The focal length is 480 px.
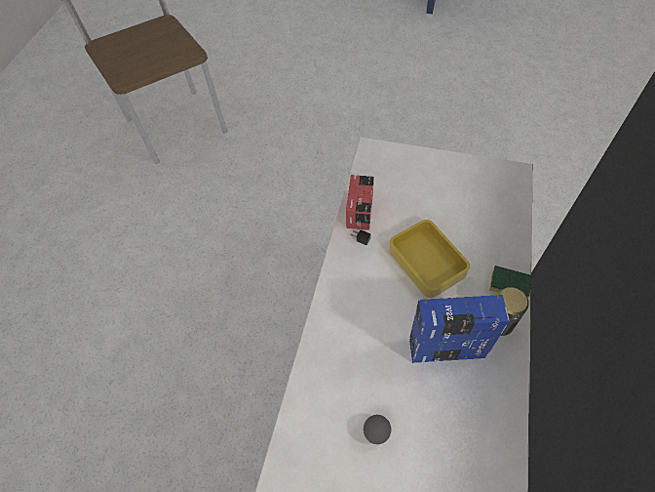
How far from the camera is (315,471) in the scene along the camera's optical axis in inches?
37.32

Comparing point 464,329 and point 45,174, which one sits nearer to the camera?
point 464,329

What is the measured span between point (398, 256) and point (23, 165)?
220.8cm

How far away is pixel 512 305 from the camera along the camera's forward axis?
985 mm

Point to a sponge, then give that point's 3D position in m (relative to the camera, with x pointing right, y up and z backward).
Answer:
[510,279], at (0.446, -0.082, -1.127)

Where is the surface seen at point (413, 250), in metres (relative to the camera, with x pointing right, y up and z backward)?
(0.224, -0.011, -1.213)

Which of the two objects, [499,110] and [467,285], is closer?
[467,285]

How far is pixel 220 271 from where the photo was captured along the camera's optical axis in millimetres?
2116

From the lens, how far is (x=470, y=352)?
1.016 metres

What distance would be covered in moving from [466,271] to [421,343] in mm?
265

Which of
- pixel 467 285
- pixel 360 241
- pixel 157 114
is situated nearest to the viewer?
pixel 467 285

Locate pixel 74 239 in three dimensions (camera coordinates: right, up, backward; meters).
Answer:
(-1.137, 0.029, -2.252)

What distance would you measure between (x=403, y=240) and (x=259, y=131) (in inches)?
62.25

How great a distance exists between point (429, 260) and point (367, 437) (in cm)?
46.4

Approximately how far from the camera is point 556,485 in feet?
3.958

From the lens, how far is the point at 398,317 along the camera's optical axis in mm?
1117

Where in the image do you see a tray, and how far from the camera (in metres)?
[429, 258], 1.198 metres

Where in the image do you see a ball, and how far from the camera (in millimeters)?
(377,430), 929 millimeters

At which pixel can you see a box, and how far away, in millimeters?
[457,328], 901 millimeters

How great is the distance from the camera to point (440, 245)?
47.92 inches

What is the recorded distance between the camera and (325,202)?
2.296 m
